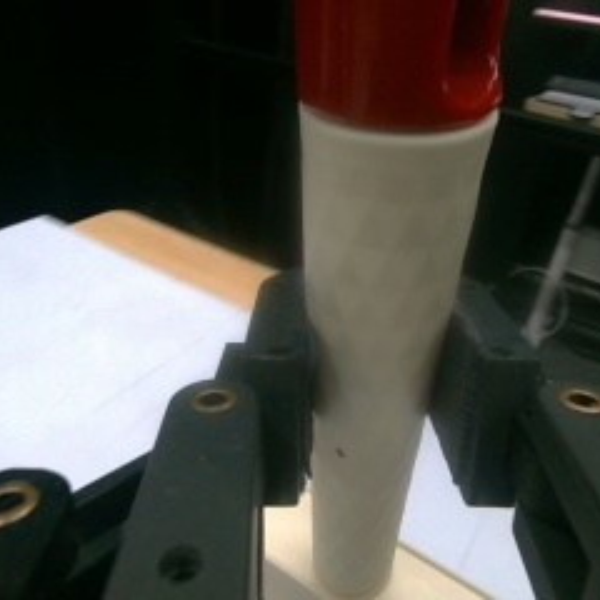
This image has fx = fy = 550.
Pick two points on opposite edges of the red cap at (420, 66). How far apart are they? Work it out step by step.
True size ≈ 2.3 cm
Endpoints: (296, 66), (498, 66)
Size in pixels = 498 - 296 = 202 px
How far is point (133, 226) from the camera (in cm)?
61.2
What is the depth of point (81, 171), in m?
1.301
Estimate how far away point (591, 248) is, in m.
1.509
